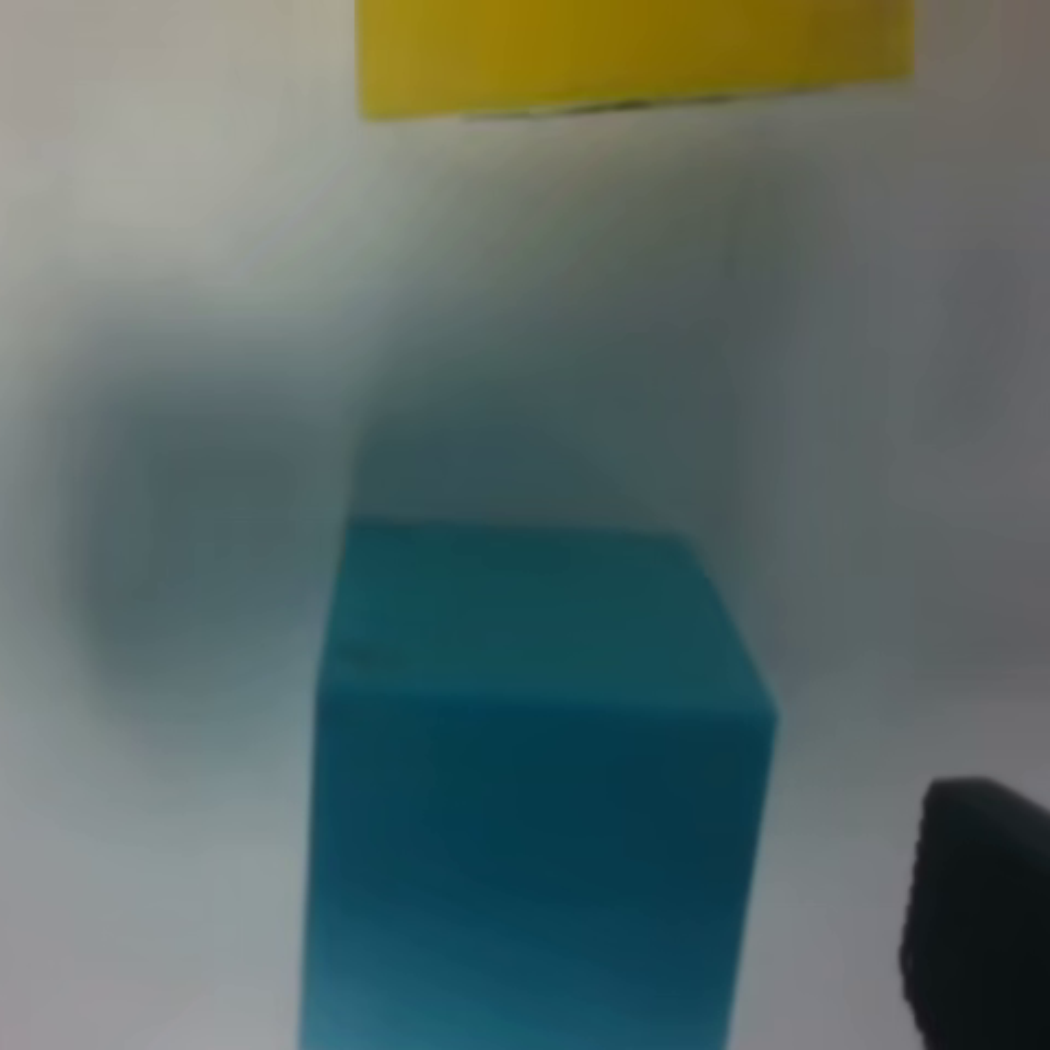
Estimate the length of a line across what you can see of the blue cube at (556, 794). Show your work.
Physical span ≈ 3.9 cm
Opposite edges: (314, 783), (762, 804)
Span in pixels = √((762 - 314)² + (804 - 783)²) = 448 px
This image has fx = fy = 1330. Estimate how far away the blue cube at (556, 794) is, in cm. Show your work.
Distance from the camera = focal length × physical span / span in pixels = 1330 × 3.9 / 448 = 11.6 cm
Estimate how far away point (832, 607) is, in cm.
15.6
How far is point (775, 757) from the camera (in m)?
0.16
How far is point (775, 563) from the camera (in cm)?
15.4
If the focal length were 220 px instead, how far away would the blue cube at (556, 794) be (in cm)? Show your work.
Distance from the camera = focal length × physical span / span in pixels = 220 × 3.9 / 448 = 1.9 cm
